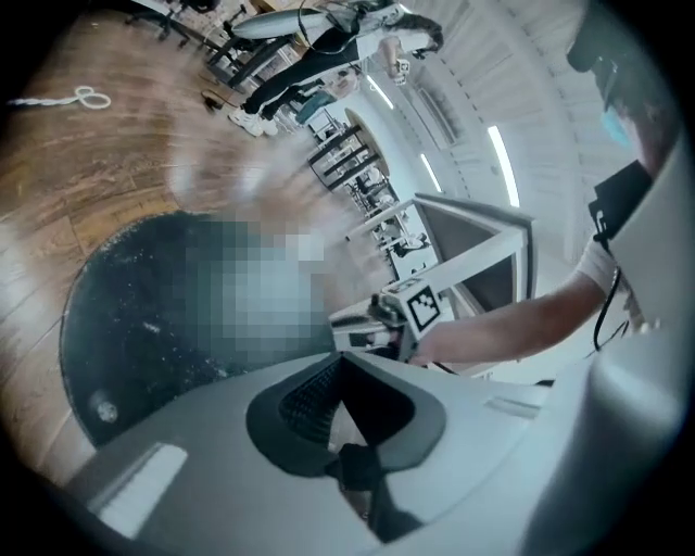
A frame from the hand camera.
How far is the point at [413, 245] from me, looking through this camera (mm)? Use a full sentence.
The range from the camera to the point at [413, 245] is 3193mm.
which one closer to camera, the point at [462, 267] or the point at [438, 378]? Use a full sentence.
In the depth comparison of the point at [462, 267] and the point at [438, 378], the closer one is the point at [438, 378].
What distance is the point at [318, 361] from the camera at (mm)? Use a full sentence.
In camera coordinates, the point at [318, 361] has a depth of 99mm.
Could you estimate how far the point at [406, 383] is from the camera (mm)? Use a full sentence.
The distance between the camera and the point at [406, 383] comes out to 67mm.
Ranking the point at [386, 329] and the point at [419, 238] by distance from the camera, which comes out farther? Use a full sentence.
Of the point at [386, 329] and the point at [419, 238], the one with the larger depth is the point at [419, 238].
